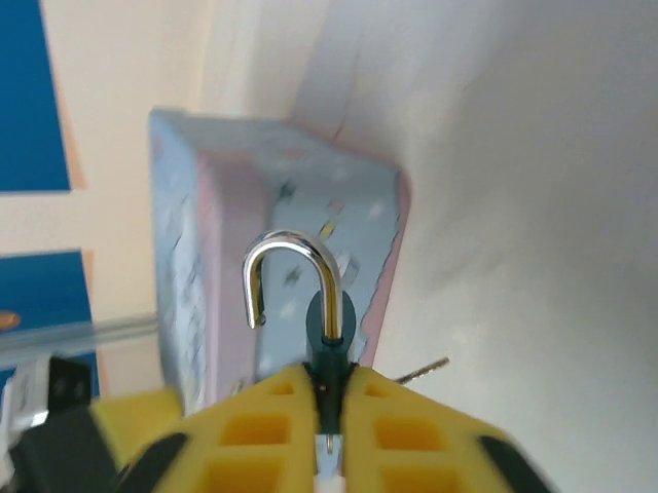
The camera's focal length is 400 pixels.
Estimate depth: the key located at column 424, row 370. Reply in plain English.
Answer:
It's 15.4 centimeters away.
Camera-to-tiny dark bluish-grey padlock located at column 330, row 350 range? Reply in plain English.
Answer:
It's roughly 8.2 centimeters from the lens.
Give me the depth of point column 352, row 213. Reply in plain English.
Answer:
Roughly 14.0 centimeters.
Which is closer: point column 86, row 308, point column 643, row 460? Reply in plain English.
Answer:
Point column 643, row 460 is the nearer one.
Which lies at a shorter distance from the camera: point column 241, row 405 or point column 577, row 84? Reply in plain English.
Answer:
Closer: point column 241, row 405
